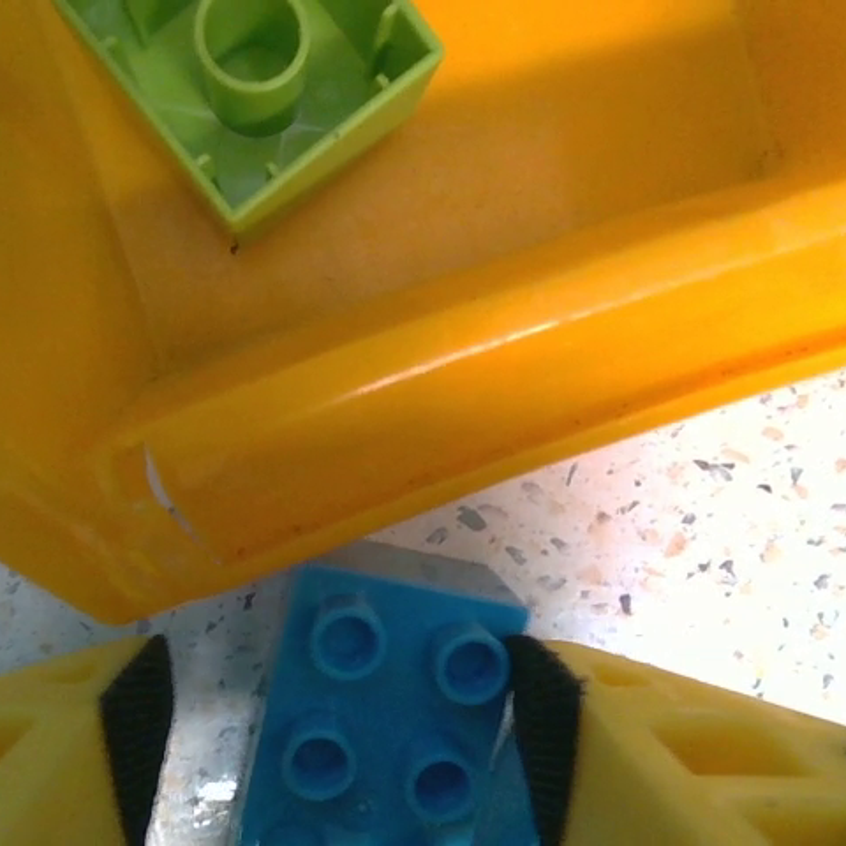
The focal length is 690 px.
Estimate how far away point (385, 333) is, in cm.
6.1
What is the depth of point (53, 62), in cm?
9.2
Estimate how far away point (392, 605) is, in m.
0.090
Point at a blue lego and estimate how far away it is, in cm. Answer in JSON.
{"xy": [381, 741], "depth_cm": 9.1}
